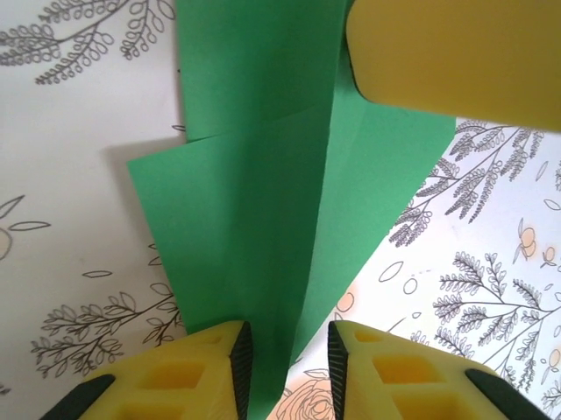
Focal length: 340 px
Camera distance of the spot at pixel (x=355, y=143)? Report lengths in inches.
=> approx. 3.9 in
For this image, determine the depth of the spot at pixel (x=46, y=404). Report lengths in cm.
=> approx. 7.7 cm
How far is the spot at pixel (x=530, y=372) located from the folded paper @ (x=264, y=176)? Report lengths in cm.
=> approx. 16.4 cm
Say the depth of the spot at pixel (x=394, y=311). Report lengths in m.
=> approx. 0.119 m
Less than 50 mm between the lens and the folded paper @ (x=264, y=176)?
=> no
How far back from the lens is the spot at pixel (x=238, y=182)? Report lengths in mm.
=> approx. 89 mm
